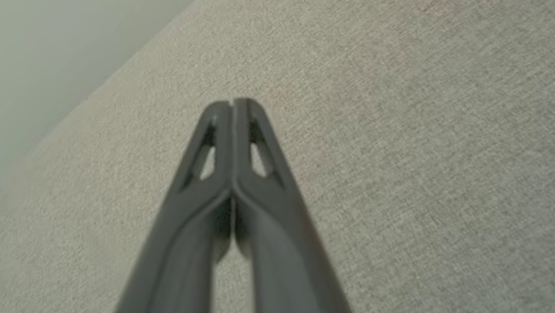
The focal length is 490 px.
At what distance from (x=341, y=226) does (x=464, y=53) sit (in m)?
0.09

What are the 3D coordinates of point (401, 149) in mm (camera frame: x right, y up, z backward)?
(52, 3, -218)

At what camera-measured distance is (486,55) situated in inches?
8.37

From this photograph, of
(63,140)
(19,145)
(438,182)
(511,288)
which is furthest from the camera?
(19,145)

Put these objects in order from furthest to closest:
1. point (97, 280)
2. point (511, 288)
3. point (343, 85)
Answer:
point (97, 280) > point (343, 85) > point (511, 288)

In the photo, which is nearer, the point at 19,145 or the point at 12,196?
the point at 12,196

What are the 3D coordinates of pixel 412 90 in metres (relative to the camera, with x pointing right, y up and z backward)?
(0.060, 0.030, -0.227)

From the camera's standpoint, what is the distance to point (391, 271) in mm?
200

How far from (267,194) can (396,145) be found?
0.15 meters

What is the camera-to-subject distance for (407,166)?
8.40 inches

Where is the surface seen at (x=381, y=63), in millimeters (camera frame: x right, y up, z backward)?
(51, 45, -245)

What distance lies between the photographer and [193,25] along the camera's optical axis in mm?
414

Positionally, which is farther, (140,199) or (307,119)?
(140,199)

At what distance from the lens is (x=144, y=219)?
12.00 inches

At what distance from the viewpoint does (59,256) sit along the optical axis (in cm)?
35.1

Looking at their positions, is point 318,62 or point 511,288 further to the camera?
point 318,62

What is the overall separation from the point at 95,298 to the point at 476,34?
0.25m

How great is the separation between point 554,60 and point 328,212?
0.11 metres

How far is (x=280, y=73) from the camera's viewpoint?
29.0 centimetres

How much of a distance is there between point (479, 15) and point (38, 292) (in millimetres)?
324

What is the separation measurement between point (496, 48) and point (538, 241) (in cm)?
8.0

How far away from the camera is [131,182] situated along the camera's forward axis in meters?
0.34

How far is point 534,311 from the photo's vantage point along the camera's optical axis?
6.65 inches
